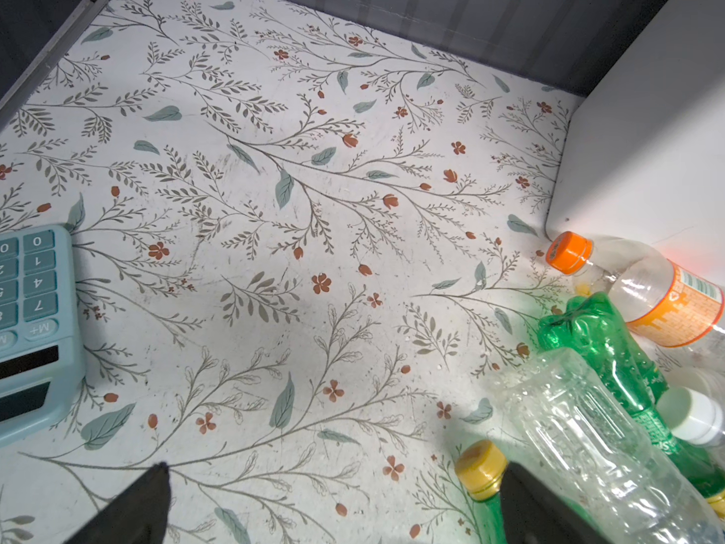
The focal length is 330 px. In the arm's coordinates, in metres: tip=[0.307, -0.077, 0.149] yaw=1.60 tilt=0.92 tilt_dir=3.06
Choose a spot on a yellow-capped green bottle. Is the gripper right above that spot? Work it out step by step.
Yellow-capped green bottle: pixel (589, 329)
Where the gripper would land: (298, 474)
Offset right in the picture: about 0.198 m
Offset up in the picture: about 0.085 m
Picture right, in the arm's axes = (cos(yaw), sin(yaw)) = (cos(1.60), sin(1.60)) = (-0.029, 1.000)
Picture up, in the arm's axes = (-sin(yaw), cos(yaw)) = (-1.000, -0.029)
Move = offset right * picture right + offset up * picture up = 0.198 * (-0.029, 1.000) + 0.085 * (-1.000, -0.029) = (-0.091, 0.196) m
Target = tip + move = (0.307, -0.077) + (-0.091, 0.196) = (0.216, 0.119) m
Distance to move = sqrt((-0.091)^2 + 0.196^2) = 0.216 m
Lined up (within 0.02 m)? 0.216 >= 0.02, so no
